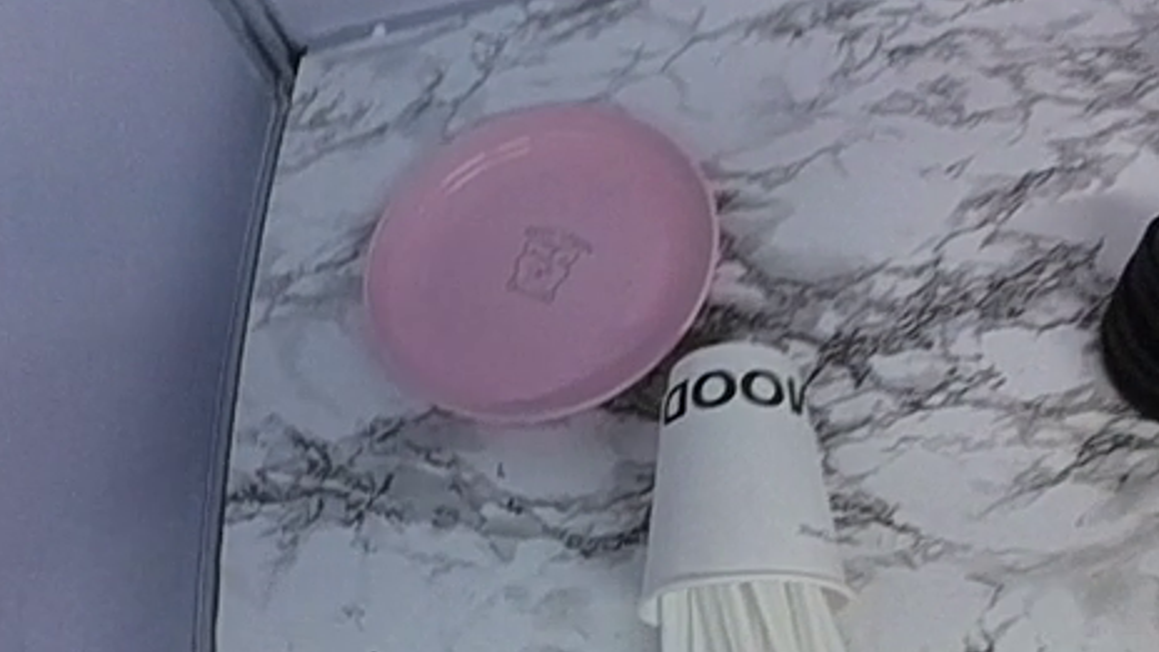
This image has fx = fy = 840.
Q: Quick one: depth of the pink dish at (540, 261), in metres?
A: About 0.470 m
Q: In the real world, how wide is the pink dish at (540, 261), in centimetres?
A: About 19.9 cm
